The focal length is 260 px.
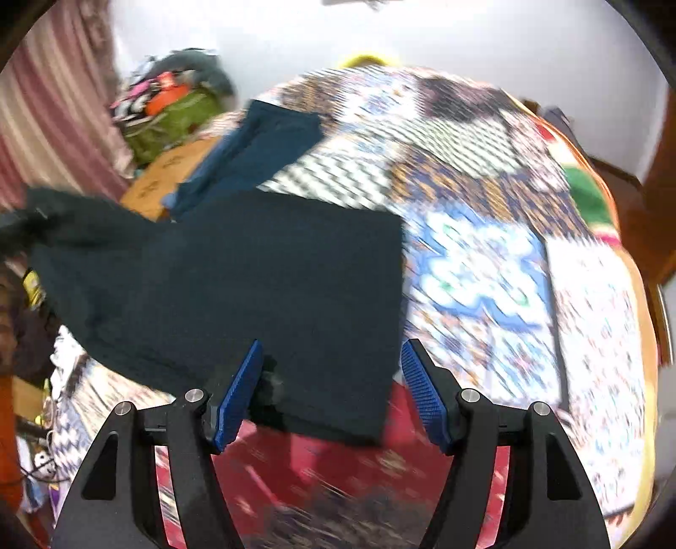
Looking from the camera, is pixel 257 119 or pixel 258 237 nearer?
pixel 258 237

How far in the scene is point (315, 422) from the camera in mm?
121

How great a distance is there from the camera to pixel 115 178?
1.144m

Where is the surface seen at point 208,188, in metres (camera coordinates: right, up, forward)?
(-0.232, 0.173, 0.436)

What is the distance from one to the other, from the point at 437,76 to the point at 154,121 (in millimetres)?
1481

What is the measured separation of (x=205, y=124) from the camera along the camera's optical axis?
0.914m

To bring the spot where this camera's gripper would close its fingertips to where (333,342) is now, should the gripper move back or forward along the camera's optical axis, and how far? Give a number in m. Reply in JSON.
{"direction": "forward", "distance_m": 0.020}

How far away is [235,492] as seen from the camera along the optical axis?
9.3 cm

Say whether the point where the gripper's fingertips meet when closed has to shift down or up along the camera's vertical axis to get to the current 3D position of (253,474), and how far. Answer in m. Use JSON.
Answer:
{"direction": "down", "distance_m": 0.062}

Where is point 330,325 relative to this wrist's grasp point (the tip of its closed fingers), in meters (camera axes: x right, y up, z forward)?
(-0.001, 0.009, 0.027)

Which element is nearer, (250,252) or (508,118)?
(250,252)

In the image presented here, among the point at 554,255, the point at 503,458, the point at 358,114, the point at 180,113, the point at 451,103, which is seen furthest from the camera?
the point at 180,113

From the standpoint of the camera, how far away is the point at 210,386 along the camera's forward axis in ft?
0.256

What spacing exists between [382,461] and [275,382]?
0.074 meters

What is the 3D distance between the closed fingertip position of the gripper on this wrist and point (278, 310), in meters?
0.050

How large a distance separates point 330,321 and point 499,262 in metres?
0.176

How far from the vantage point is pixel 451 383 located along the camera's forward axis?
7.9cm

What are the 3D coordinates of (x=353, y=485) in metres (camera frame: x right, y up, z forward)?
(0.012, -0.106, 0.104)

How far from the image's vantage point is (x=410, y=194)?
0.286 metres

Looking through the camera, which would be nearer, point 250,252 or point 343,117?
point 250,252

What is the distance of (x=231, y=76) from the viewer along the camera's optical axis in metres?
1.200

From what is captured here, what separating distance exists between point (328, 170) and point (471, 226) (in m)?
0.186

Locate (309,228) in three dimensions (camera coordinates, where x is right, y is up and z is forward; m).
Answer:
(-0.017, 0.041, 0.208)

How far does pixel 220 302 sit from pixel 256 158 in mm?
382

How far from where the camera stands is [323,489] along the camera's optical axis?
0.101 meters

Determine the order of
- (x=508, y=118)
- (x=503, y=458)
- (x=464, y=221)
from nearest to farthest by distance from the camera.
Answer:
(x=503, y=458) < (x=464, y=221) < (x=508, y=118)

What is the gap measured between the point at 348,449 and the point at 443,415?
75 mm
